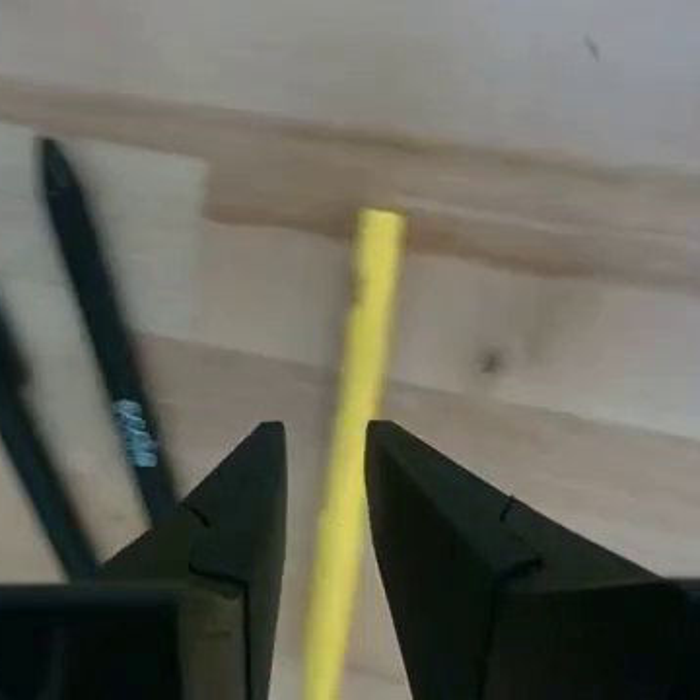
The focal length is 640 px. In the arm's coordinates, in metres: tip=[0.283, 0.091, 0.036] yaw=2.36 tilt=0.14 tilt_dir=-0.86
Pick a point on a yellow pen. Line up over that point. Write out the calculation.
Yellow pen: at (345, 448)
Where the gripper would land: (353, 372)
Gap right in the image ~ -0.001 m
Gap up in the image ~ -0.019 m
Image right, in the arm's axes = (cos(yaw), sin(yaw)) = (cos(2.36), sin(2.36)) = (-0.710, 0.704)
Image up, in the arm's axes = (-sin(yaw), cos(yaw)) = (-0.704, -0.710)
Move = gap right * image right + gap up * image up = -0.001 * (-0.710, 0.704) + (-0.019) * (-0.704, -0.710) = (0.014, 0.013) m
Goal = tip + move = (0.283, 0.091) + (0.014, 0.013) = (0.297, 0.104) m
Distance to move = sqrt(0.014**2 + 0.013**2) = 0.019 m
Lined up before the move (within 0.02 m)? 0.019 < 0.02, so yes
